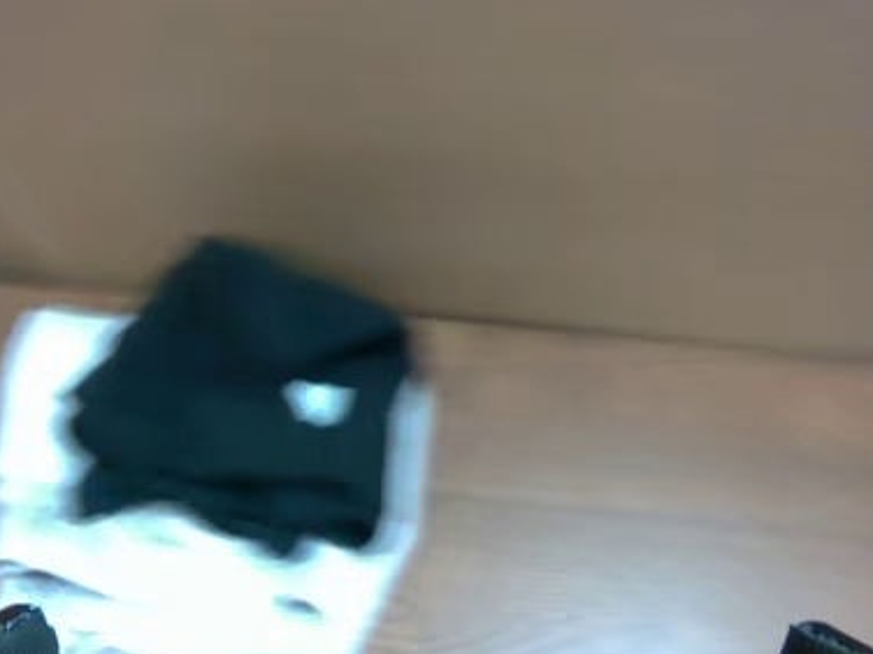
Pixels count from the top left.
which way to nudge the arm for the black garment at [189, 427], left or right
=> Left
which way to nudge the arm for the small white logo at [316, 400], left or right
=> Left
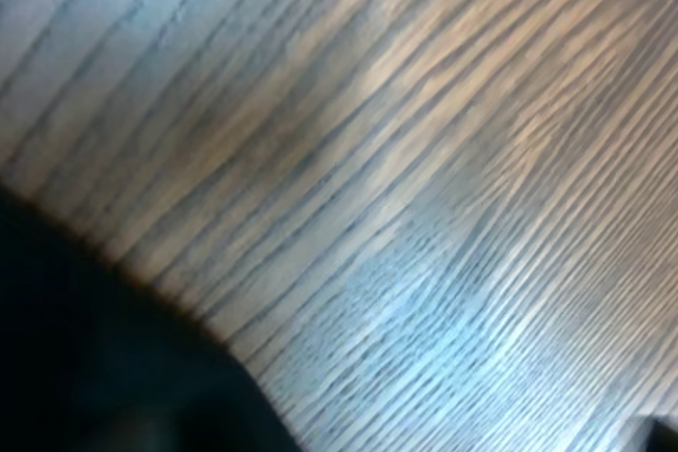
which way to nudge the arm for the black garment at [24, 352], left or right
=> Left
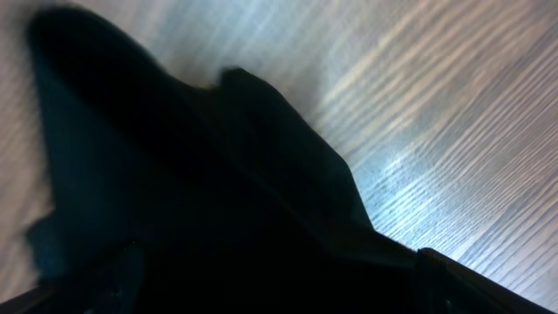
which way to nudge the arm for the black garment at [196, 174], left or right
=> Left
